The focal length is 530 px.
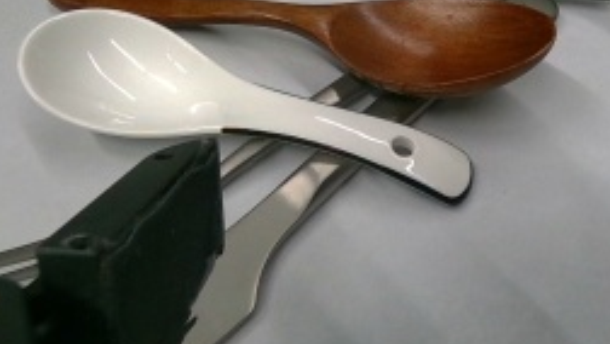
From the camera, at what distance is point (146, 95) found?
16.1 centimetres

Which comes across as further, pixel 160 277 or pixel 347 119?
pixel 347 119

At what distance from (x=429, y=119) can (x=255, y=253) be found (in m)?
0.064

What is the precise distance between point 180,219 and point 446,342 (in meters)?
0.073

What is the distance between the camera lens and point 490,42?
0.453ft

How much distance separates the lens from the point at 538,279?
0.123 meters

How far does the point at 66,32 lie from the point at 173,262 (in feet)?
0.393

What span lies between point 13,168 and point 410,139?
0.117 meters

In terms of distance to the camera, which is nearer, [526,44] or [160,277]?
[160,277]

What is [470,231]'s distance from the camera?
13.3 centimetres

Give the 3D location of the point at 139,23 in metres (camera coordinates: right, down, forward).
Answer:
(-0.052, -0.048, 0.172)

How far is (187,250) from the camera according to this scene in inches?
3.14

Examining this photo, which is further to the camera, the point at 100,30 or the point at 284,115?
the point at 100,30

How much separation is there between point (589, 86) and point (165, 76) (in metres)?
0.131

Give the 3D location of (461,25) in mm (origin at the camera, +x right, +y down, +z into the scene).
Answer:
(45, -42, 144)

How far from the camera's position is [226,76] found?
161mm

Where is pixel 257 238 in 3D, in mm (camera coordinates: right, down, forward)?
(-11, 16, 138)

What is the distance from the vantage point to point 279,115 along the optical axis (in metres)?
0.148

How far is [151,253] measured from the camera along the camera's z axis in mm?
70

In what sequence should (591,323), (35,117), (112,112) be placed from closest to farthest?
1. (591,323)
2. (112,112)
3. (35,117)

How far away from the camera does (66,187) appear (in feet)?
0.530

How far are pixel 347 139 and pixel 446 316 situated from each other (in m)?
0.051

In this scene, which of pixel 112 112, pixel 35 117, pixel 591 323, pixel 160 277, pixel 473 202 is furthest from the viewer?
pixel 35 117
